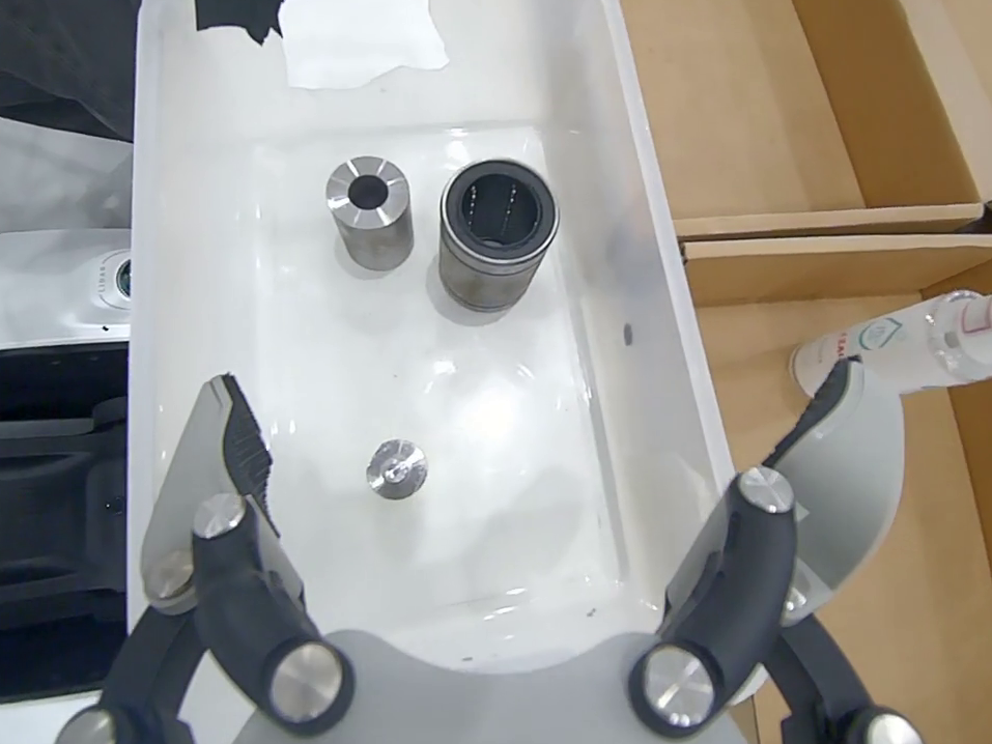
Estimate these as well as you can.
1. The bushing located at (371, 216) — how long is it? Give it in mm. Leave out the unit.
59
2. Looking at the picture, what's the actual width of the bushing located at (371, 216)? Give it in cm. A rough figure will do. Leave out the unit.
3
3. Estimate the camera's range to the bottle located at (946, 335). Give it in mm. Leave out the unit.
197
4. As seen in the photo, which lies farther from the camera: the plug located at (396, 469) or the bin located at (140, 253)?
plug
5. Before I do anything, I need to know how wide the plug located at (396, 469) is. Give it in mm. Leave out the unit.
24
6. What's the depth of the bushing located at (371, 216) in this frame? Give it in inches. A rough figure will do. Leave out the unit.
9
